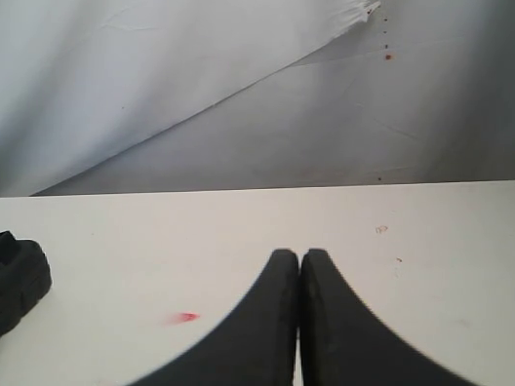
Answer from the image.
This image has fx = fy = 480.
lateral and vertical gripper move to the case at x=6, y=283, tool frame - left: 9.8 inches and down: 6.5 inches
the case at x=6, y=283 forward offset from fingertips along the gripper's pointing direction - 10.5 inches
